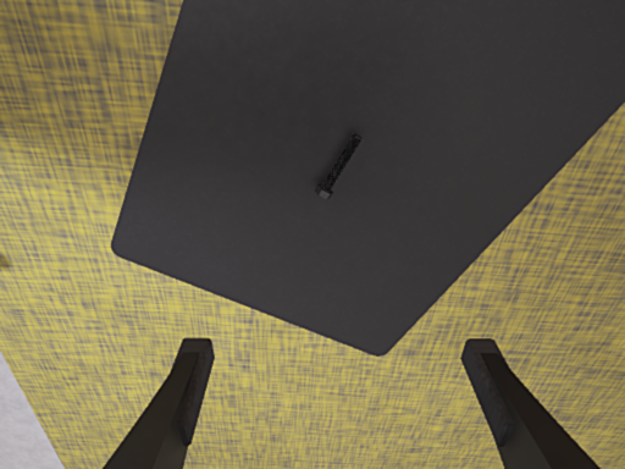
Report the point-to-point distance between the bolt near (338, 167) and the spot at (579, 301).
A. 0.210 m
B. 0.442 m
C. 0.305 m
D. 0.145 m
A.
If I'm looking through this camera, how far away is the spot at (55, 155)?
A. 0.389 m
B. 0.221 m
B.
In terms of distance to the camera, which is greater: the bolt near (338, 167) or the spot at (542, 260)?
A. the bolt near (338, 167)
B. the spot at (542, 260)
B.
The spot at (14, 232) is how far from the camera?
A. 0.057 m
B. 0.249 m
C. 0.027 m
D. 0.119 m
B.
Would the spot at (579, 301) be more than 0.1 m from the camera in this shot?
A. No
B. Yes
B.
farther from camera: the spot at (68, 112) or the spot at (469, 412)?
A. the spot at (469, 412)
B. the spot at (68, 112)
A.
